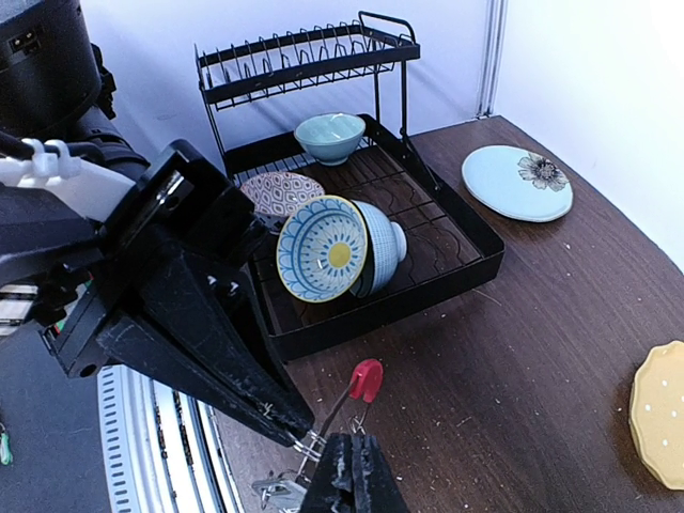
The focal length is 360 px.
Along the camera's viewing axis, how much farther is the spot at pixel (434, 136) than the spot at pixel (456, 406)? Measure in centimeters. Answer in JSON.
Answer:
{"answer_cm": 33.2}
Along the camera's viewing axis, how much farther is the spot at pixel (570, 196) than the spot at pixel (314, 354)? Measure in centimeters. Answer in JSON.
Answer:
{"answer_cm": 11.6}
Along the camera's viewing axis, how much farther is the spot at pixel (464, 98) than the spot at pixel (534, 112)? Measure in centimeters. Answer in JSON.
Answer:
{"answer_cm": 10.8}
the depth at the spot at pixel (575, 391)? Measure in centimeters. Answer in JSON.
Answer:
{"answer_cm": 33.4}
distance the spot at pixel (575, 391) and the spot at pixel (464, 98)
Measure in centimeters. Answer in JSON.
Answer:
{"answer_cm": 65.9}
